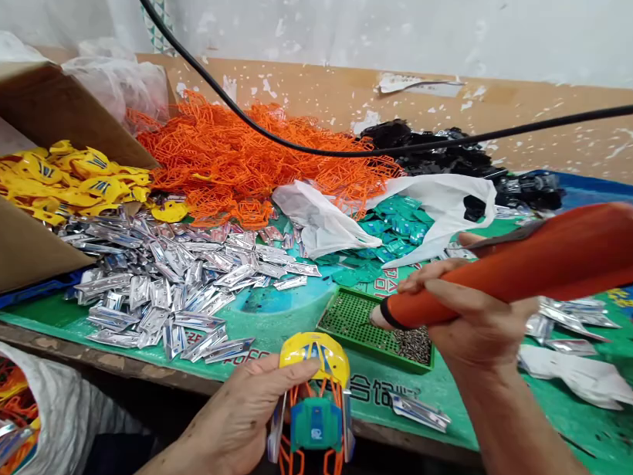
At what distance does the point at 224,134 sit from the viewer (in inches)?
22.13

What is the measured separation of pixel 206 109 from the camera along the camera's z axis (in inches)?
23.64

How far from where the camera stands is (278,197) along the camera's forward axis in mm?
553

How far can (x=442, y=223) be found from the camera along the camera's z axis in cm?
47.4

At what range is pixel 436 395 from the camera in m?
0.279

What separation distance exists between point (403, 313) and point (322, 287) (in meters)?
0.179

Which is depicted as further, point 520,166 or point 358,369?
point 520,166

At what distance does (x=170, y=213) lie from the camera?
49.4 cm

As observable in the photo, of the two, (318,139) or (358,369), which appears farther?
(318,139)

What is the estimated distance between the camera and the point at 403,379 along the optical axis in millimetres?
289

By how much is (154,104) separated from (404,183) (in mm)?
632

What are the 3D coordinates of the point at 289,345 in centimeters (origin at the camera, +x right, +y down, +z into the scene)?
(-2.7, 14.3, 24.3)

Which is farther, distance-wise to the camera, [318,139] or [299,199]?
[318,139]

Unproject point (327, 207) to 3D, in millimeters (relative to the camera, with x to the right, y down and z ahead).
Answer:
(18, -69, 431)

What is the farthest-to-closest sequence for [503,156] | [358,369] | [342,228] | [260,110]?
[503,156] > [260,110] > [342,228] > [358,369]

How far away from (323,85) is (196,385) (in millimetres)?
931

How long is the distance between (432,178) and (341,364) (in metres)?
0.468

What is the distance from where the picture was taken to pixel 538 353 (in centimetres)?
33.3

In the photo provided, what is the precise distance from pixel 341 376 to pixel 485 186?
473mm

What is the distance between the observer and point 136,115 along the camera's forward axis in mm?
530

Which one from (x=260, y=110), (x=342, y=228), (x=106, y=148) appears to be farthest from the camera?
(x=260, y=110)

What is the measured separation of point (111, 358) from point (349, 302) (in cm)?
29.7

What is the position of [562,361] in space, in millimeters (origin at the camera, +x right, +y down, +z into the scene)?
(303, 204, 324)
